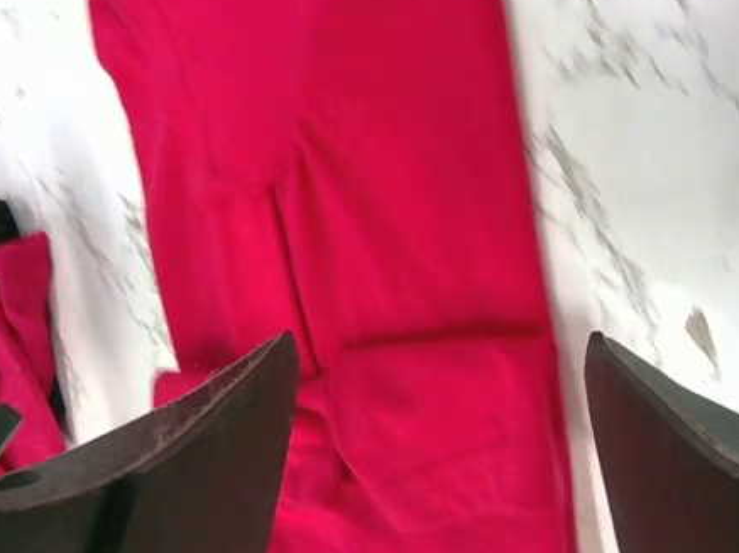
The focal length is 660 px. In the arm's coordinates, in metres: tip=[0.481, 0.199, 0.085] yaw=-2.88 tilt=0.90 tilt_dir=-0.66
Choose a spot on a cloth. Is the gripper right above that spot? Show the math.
Cloth: pixel (300, 14)
Spot straight below the gripper: (579, 291)
Offset right in the picture: about -0.105 m
Offset up in the picture: about 0.090 m
Picture right, in the arm's axes = (cos(yaw), sin(yaw)) = (cos(-2.88), sin(-2.88)) = (-0.966, -0.259)
Picture up, in the arm's axes = (-sin(yaw), cos(yaw)) = (0.259, -0.966)
Move = offset right * picture right + offset up * picture up = -0.105 * (-0.966, -0.259) + 0.090 * (0.259, -0.966) = (0.125, -0.060) m
Target = tip + move = (0.481, 0.199) + (0.125, -0.060) = (0.606, 0.139) m
Distance to move = sqrt(0.125^2 + (-0.060)^2) = 0.139 m
Lined up (within 0.02 m)? 0.139 >= 0.02, so no
